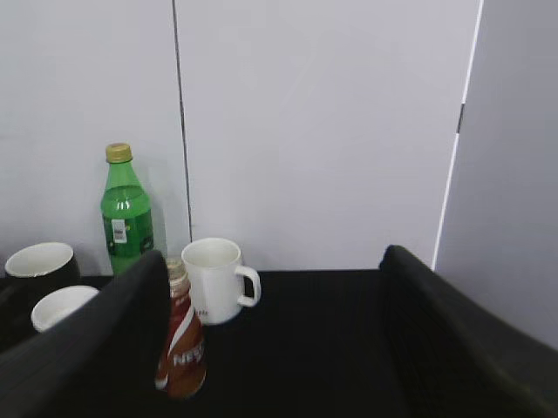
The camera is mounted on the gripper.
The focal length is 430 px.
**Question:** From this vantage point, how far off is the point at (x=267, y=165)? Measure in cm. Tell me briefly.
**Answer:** 60.8 centimetres, roughly.

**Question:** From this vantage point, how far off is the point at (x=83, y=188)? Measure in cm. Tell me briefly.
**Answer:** 61.1 centimetres, roughly.

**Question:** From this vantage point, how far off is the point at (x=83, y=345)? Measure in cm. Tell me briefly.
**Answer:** 7.4 centimetres, roughly.

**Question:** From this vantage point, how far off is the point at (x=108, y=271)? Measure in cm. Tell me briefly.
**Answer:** 67.6 centimetres, roughly.

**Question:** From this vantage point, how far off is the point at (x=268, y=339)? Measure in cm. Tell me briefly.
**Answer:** 49.1 centimetres, roughly.

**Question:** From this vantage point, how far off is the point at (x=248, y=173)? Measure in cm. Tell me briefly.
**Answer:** 61.2 centimetres, roughly.

